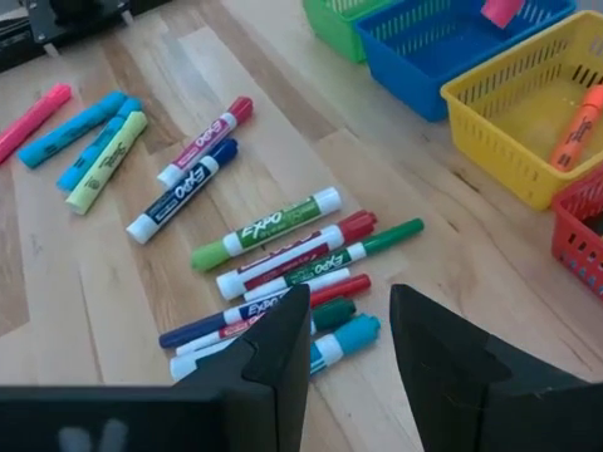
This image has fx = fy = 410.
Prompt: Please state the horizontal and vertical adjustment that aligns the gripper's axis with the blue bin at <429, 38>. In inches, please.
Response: Right by 4.2 in, then up by 3.6 in.

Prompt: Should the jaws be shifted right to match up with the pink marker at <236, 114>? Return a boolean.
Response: False

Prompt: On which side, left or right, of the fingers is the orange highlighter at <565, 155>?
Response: Right.

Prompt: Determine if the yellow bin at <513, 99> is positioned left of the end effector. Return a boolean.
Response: False

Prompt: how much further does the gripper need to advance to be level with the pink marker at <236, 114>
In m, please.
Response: Approx. 0.304 m.

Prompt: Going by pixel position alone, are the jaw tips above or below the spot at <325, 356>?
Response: Above.

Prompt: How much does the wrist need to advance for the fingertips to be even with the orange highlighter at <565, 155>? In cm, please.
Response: Approx. 19.7 cm.

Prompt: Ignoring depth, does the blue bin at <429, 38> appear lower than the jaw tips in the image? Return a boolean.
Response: False.

